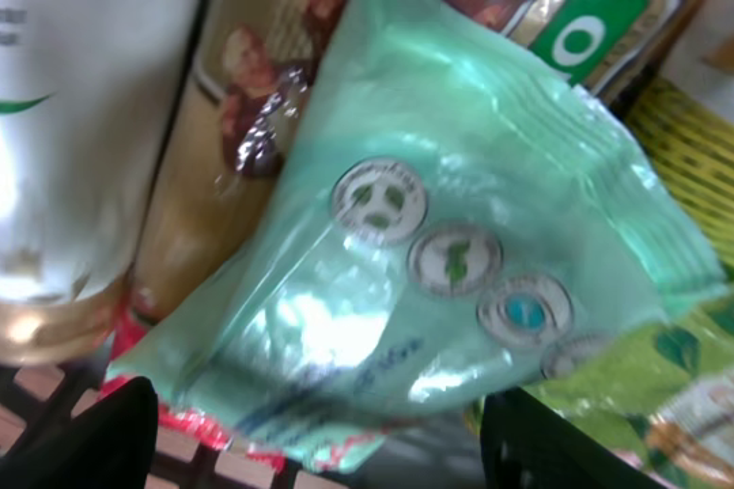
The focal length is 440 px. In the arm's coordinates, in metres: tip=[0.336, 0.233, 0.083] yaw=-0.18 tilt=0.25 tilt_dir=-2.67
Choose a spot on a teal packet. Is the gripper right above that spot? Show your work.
Teal packet: pixel (477, 238)
Going straight down, the gripper lands at: (307, 401)
Error right in the image ≈ 0.027 m
Error up in the image ≈ 0.043 m
Image right, in the arm's axes = (cos(yaw), sin(yaw)) = (cos(-0.18), sin(-0.18)) = (0.984, -0.179)
Image up, in the arm's axes = (-sin(yaw), cos(yaw)) = (0.179, 0.984)
Move = error right × image right + error up × image up = 0.027 × (0.984, -0.179) + 0.043 × (0.179, 0.984) = (0.034, 0.037) m
Goal = tip + move = (0.336, 0.233) + (0.034, 0.037) = (0.370, 0.270) m
Length of the move = √(0.034² + 0.037²) = 0.050 m
Lined up (within 0.02 m)? 0.050 ≥ 0.02, so no
